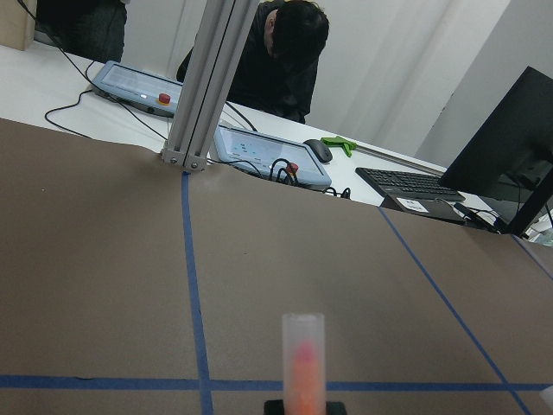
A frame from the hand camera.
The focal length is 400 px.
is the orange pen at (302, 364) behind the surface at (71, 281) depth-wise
nope
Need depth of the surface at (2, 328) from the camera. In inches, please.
12.7 in
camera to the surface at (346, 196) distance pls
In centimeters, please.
88.3 cm
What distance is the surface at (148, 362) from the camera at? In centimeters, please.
34.5 cm
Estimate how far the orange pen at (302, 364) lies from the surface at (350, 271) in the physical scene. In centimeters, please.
44.3 cm
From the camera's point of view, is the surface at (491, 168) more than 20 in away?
yep
